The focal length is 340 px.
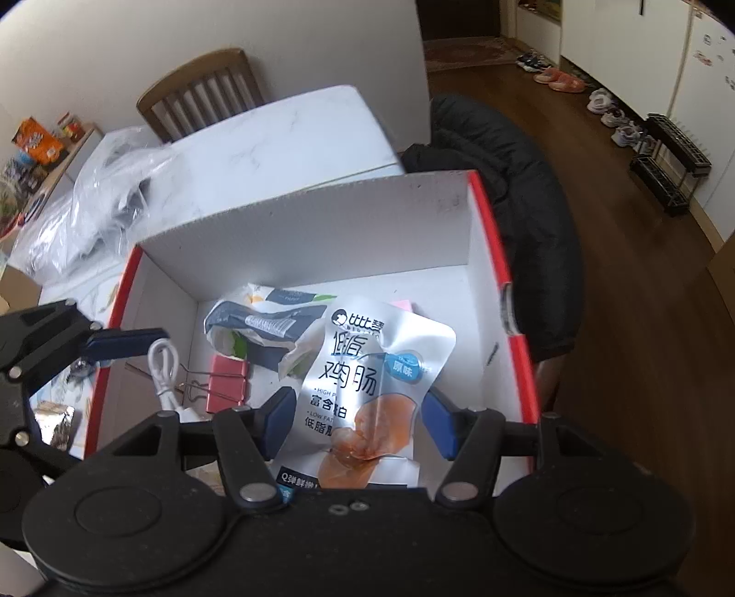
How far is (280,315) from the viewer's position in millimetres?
231

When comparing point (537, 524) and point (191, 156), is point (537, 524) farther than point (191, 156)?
No

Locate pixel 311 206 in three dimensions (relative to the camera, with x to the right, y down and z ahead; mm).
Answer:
(-39, -66, 235)

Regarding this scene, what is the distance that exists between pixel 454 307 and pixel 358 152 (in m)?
0.249

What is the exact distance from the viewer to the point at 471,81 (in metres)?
1.830

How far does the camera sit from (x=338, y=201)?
232 mm

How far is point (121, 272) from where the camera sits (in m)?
0.407

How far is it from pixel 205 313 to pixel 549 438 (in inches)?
13.19

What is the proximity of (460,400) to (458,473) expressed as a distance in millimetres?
192

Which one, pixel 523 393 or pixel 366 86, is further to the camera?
pixel 366 86

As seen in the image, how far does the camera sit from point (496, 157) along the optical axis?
1.083 feet

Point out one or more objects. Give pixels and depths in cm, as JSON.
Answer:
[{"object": "red-rimmed box", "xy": [501, 257], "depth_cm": 17.1}]

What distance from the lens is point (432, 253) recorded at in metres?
0.281

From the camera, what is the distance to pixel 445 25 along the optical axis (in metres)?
2.056

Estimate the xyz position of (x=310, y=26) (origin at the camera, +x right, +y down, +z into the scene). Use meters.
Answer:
(-0.188, -0.926, 0.879)

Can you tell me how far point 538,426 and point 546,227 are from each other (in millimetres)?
225

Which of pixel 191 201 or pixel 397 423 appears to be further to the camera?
pixel 191 201

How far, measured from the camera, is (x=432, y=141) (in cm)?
47.3
